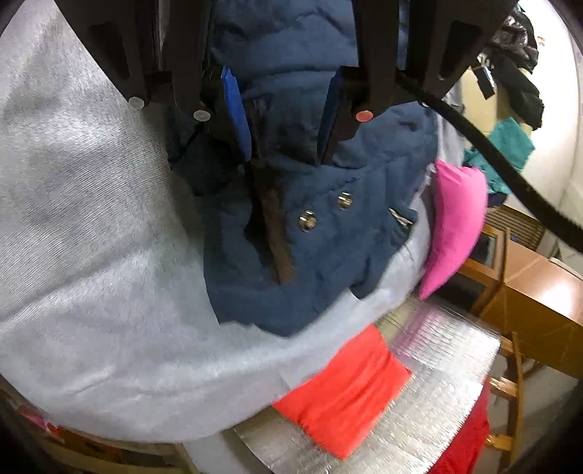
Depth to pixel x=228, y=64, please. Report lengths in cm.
About 10.7 cm from the camera.

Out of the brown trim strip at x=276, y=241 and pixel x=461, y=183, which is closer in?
The nearer one is the brown trim strip at x=276, y=241.

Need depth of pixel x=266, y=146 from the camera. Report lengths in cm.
Somewhere near 12.4 cm.

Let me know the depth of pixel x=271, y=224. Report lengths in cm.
Roughly 13.6 cm from the viewpoint.

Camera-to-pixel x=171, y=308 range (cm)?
Close to 15.7 cm.

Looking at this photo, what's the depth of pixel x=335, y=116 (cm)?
It's 8.2 cm away.

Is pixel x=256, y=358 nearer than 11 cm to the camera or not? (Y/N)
N

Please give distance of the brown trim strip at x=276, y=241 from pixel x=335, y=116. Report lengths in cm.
Estimated: 8.6 cm.

